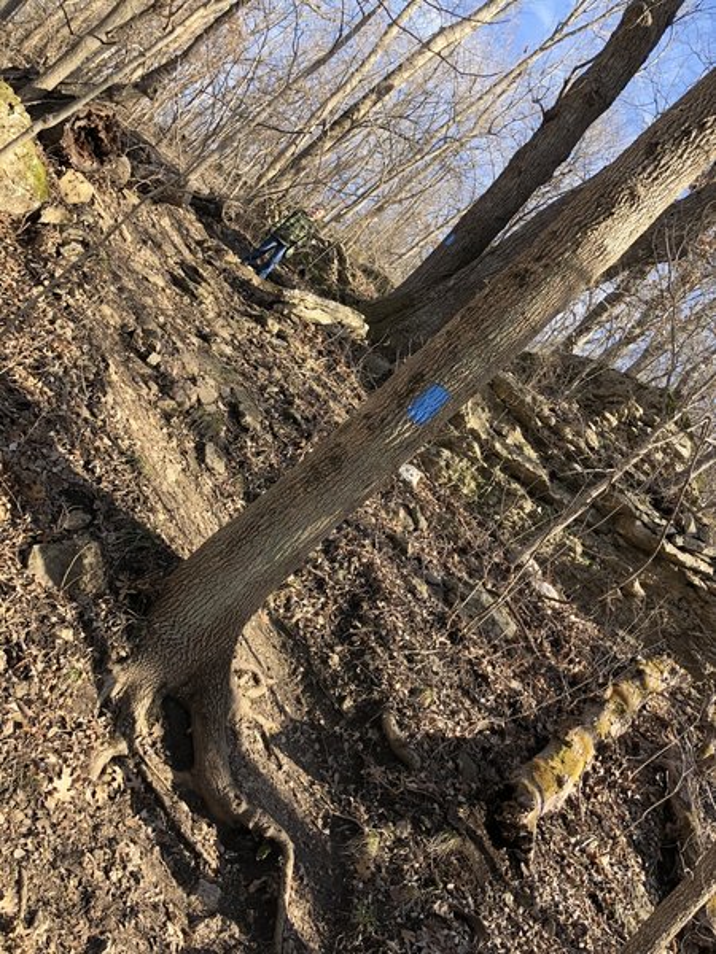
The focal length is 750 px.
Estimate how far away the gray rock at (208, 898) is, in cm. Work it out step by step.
Edge pixels: (208, 879), (208, 913)
Real span ≈ 18.3 cm
Span in the image = 913 − 879 = 34 px
Depth = focal length × real span / span in the image = 750 × 18.3 / 34 = 403.7 cm
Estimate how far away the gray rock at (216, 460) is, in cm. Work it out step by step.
Edge pixels: (213, 443), (215, 475)
Real span ≈ 26.0 cm
Span in the image = √((215 − 213)² + (475 − 443)²) = 32 px
Depth = focal length × real span / span in the image = 750 × 26.0 / 32 = 609.4 cm
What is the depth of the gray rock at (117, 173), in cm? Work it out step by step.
Edge pixels: (119, 155), (119, 188)
Real span ≈ 32.6 cm
Span in the image = 188 − 155 = 33 px
Depth = focal length × real span / span in the image = 750 × 32.6 / 33 = 740.9 cm
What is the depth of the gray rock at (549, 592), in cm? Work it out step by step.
Edge pixels: (534, 582), (560, 601)
Real span ≈ 33.1 cm
Span in the image = √((560 − 534)² + (601 − 582)²) = 32 px
Depth = focal length × real span / span in the image = 750 × 33.1 / 32 = 775.8 cm
